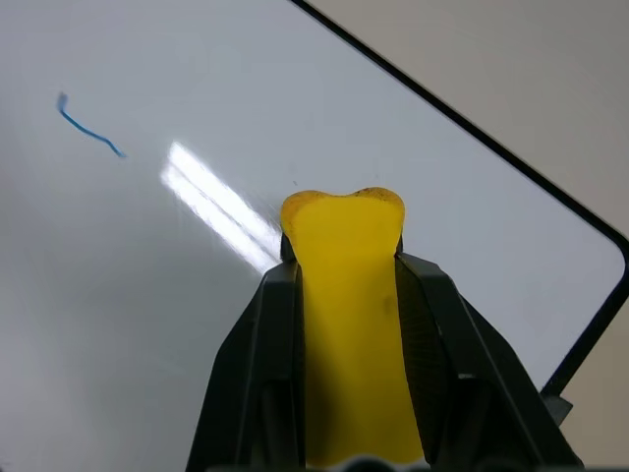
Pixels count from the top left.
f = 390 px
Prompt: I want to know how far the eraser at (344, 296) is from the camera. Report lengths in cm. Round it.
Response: 10 cm

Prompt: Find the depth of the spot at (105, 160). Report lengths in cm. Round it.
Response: 15 cm

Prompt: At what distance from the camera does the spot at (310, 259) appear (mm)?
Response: 97 mm

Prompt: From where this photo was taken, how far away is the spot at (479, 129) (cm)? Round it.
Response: 15 cm

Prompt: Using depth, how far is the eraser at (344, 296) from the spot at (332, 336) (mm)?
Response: 10 mm

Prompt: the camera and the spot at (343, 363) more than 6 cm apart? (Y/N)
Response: Y

